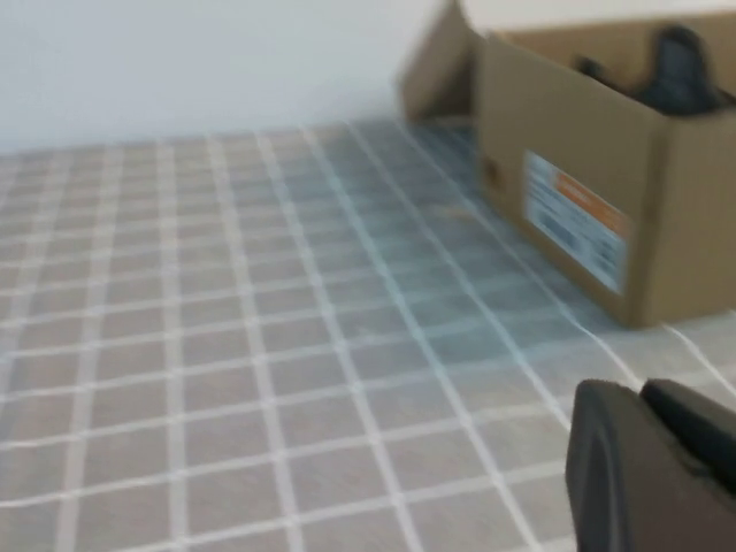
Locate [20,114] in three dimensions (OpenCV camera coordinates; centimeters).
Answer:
(-32.0, -16.5, 65.5)

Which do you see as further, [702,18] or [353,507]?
[702,18]

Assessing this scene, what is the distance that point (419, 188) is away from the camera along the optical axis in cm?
59.6

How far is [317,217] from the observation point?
55.2 cm

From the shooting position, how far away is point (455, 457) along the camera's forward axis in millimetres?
335

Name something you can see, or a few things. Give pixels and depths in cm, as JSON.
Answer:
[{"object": "printed label", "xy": [575, 222], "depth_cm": 43.8}]

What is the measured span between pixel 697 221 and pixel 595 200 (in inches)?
2.26

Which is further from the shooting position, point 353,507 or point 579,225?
point 579,225

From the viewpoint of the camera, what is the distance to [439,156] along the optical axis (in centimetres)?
65.3

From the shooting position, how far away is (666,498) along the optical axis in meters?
0.075

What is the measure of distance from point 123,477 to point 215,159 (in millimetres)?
394

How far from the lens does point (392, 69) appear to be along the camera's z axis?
721 millimetres

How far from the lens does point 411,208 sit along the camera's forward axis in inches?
22.13

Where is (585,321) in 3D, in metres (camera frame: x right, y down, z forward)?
(0.134, 0.018, 0.423)

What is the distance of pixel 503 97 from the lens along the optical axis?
0.494 m

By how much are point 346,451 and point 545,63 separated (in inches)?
10.53

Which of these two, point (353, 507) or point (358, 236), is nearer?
point (353, 507)

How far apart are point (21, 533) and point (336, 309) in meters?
0.212
